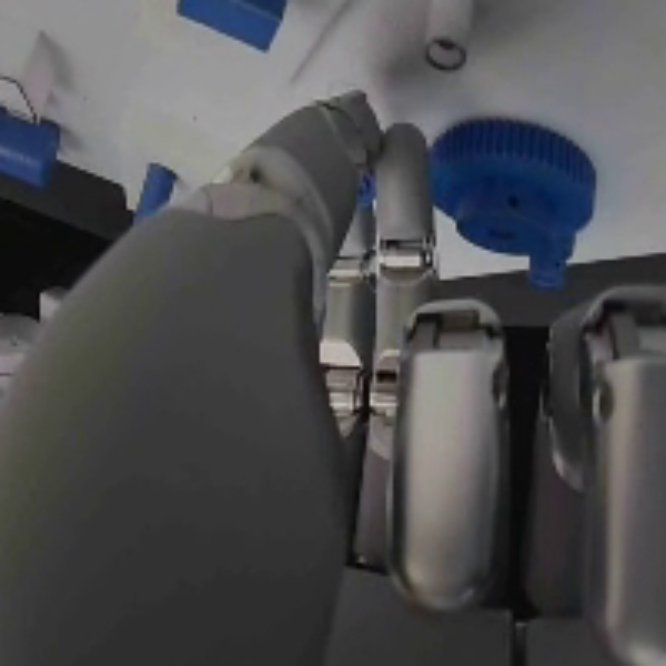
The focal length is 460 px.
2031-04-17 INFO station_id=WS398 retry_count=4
- What's the as-the-crow-flies distance from the point at x=48, y=38 to the blue gear at x=514, y=188?
- About 178mm.
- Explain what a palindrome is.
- A palindrome is a word or phrase that reads the same forwards and backwards.
- Work out which of the point at x=184, y=128 and the blue gear at x=514, y=188 is closer to the camera.
- Going with the blue gear at x=514, y=188.
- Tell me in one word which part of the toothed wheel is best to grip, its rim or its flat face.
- Rim
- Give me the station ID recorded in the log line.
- The station ID in the log line is WS398.
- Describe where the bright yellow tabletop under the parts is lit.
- The tabletop under the parts is white or pale grey, not bright yellow.
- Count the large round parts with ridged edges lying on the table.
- There is one large round part with a ridged edge.
- how far the point at x=168, y=71 from the point at x=511, y=261
- About 176mm apart.
